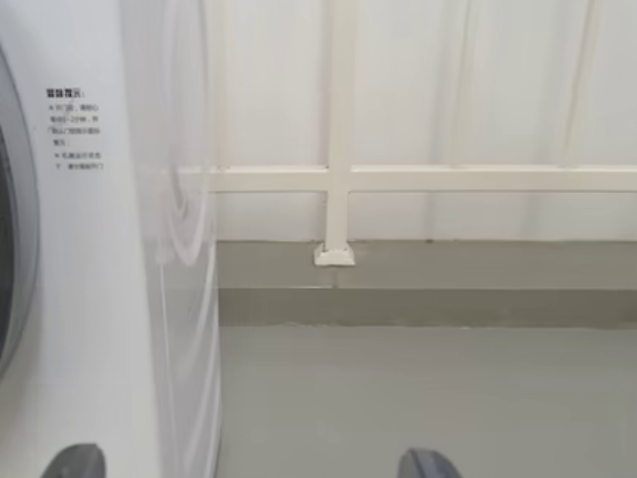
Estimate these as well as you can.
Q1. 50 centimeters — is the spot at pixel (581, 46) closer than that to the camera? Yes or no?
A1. no

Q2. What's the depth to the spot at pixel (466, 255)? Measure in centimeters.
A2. 141 centimeters

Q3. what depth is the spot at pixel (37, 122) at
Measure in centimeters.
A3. 42 centimeters

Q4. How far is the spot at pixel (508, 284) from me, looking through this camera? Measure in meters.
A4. 1.31 meters

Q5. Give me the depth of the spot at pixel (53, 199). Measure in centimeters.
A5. 43 centimeters

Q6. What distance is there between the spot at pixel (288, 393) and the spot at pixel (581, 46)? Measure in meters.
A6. 0.71 meters

